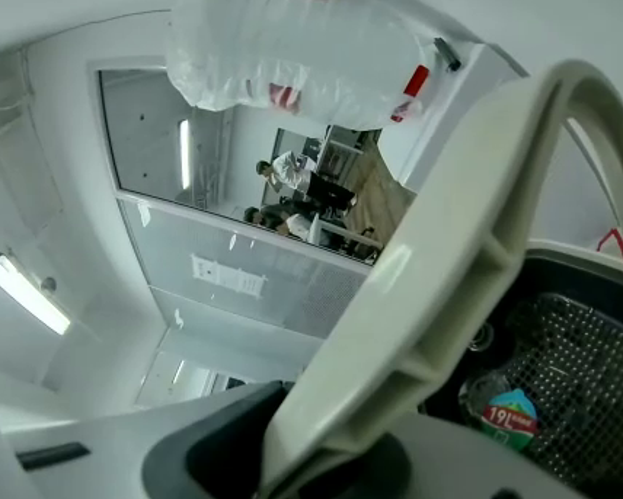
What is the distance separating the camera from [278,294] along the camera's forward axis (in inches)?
79.20

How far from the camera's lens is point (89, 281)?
238.5 cm

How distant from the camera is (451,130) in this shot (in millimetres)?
313

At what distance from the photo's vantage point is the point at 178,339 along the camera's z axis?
303.8 centimetres

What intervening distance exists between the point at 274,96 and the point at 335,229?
1.844 metres

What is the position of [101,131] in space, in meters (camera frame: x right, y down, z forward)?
(-1.359, -0.847, 1.006)

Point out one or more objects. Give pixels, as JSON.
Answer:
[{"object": "small sticker", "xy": [510, 413]}]

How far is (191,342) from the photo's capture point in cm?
309.2

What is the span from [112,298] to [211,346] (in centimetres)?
188.1

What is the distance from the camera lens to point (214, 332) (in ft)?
9.447

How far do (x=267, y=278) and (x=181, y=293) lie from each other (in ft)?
3.970

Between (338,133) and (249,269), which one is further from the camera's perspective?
(338,133)

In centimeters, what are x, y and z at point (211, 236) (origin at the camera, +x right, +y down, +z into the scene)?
(-76.3, -11.3, 158.6)

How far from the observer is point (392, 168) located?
444 mm

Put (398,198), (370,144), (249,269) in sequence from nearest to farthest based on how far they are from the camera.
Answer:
(249,269), (398,198), (370,144)

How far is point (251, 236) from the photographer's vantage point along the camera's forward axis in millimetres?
1548

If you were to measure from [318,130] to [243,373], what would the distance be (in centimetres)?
473.1

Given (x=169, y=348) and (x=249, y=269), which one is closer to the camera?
(x=249, y=269)
